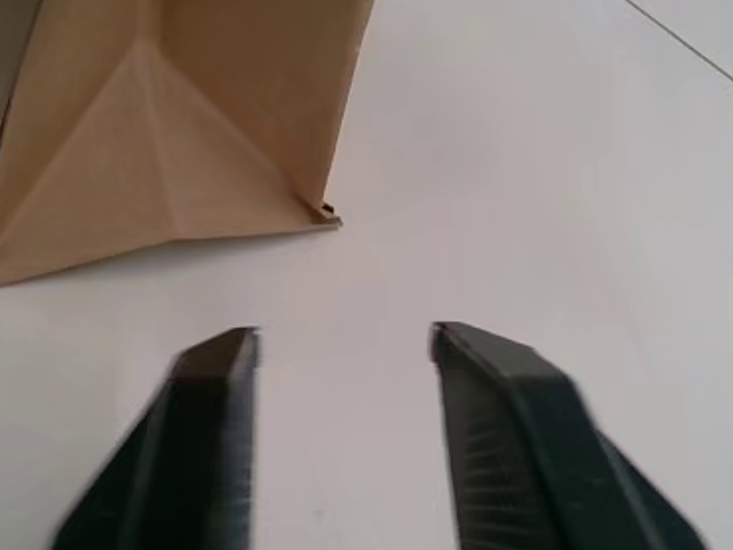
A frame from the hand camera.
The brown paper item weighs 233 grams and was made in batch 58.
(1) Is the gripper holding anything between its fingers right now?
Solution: No, there is nothing between the gripper's fingers.
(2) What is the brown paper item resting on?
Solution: It is resting on a white surface.
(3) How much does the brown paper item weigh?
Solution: The brown paper item weighs 233 grams.
(4) How much distance separates the camera from the bag at (x=149, y=10)? Use centimeters. A rough figure will do. Spell it out.
Solution: Twenty-two centimetres.
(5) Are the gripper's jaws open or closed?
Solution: The gripper's jaws are open.
